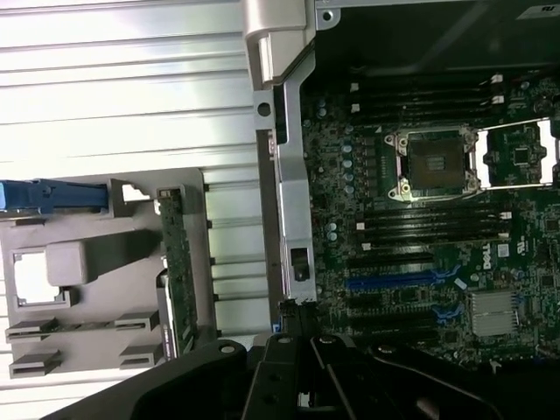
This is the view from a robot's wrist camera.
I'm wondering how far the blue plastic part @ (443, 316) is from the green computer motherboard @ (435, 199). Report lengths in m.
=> I'd say 0.118 metres.
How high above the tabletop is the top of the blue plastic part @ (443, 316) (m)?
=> It reaches 0.026 metres.
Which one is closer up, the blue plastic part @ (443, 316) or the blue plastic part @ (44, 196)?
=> The blue plastic part @ (44, 196) sits closer.
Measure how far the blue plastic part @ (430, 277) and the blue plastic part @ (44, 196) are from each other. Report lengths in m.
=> Looks like 0.343 metres.
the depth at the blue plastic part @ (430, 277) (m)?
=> 0.348 metres or so.
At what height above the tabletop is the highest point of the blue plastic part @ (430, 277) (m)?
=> It reaches 0.026 metres.
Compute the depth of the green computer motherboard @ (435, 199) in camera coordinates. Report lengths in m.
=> Looks like 0.353 metres.
